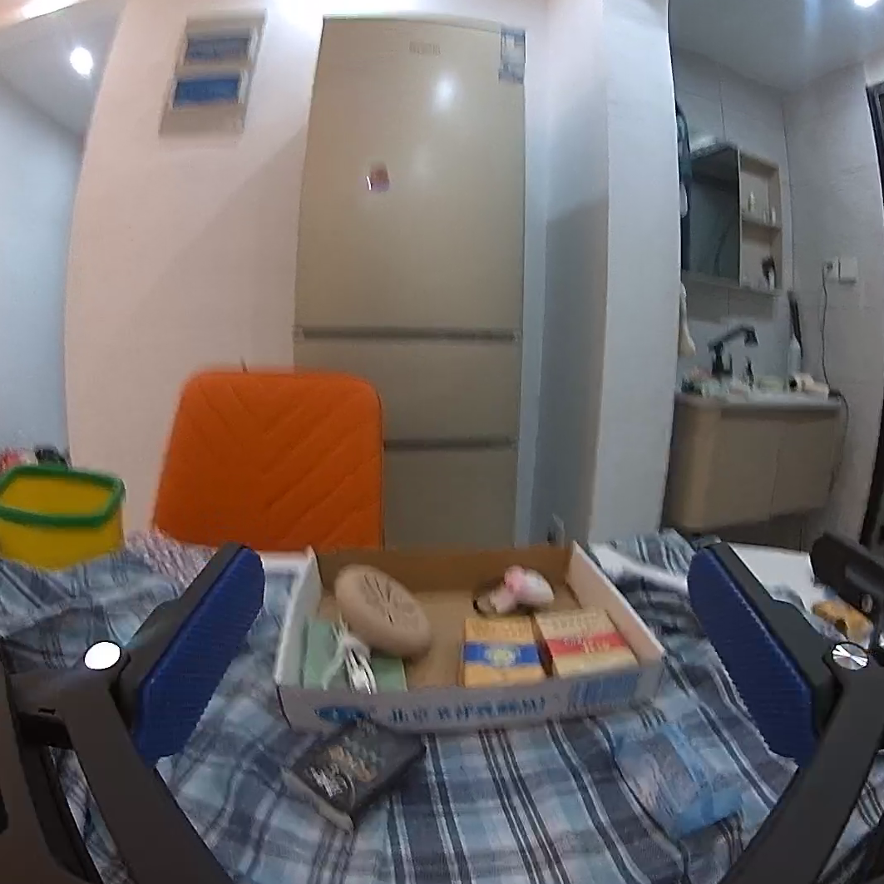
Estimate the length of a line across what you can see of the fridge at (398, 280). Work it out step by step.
Physical span ≈ 51.6 cm
Edges: (295, 278), (523, 284)
Span in the image = √((523 - 295)² + (284 - 278)²) = 228 px
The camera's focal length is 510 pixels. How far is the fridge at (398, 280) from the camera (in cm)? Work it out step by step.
Distance from the camera = focal length × physical span / span in the image = 510 × 51.6 / 228 = 115.4 cm
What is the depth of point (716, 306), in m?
1.875
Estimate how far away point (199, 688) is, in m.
0.076
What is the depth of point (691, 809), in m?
0.173
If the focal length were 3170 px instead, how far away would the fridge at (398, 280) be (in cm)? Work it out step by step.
Distance from the camera = focal length × physical span / span in the image = 3170 × 51.6 / 228 = 717.4 cm
